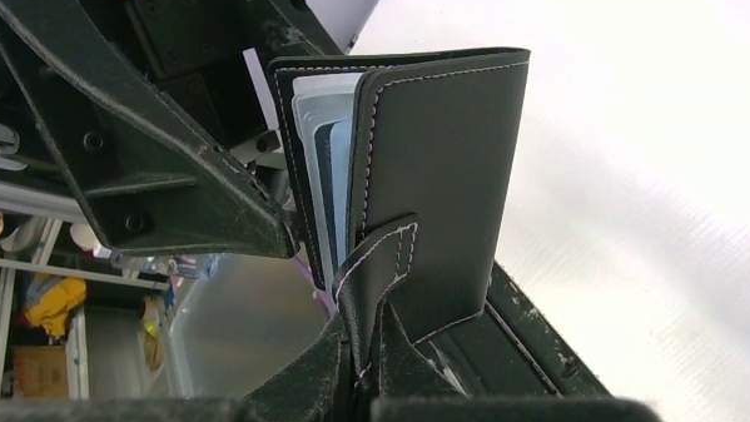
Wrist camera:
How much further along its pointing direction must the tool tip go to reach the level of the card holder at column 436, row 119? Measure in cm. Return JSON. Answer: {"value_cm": 1.5}
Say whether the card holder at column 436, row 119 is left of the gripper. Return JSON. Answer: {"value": false}
